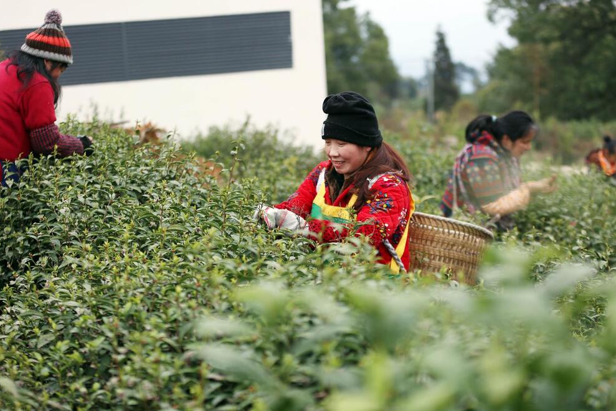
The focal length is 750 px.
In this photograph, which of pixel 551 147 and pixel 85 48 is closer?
pixel 85 48

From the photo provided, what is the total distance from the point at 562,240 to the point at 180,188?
9.96 ft

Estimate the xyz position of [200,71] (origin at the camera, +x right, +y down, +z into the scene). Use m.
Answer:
(-1.55, -1.94, 10.90)

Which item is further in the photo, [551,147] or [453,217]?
[551,147]

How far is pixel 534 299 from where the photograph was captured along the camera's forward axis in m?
1.52

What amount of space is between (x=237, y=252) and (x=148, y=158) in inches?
60.7

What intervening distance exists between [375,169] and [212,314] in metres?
1.68

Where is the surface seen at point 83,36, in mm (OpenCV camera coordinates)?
(-3140, -2368, 10539)

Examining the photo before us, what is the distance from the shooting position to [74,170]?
356cm

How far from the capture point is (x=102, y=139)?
441 centimetres

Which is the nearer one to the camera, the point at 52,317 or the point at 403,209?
the point at 52,317

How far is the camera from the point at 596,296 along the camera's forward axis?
322cm

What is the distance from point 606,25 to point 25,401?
2822 cm

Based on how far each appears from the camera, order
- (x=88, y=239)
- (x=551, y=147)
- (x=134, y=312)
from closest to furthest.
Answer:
1. (x=134, y=312)
2. (x=88, y=239)
3. (x=551, y=147)

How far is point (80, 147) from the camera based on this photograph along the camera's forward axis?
3976 millimetres

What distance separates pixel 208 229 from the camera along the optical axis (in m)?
2.91

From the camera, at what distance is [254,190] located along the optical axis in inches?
137

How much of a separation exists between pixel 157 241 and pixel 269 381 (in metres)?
1.47

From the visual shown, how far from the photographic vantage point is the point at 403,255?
3.72 m

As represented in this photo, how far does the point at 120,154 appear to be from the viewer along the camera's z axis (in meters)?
4.10

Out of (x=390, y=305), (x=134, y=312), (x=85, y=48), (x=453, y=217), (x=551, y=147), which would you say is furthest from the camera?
(x=551, y=147)

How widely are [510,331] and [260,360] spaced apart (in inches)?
23.5

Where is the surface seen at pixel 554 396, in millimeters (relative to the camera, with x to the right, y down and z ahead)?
(500, 388, 1525)
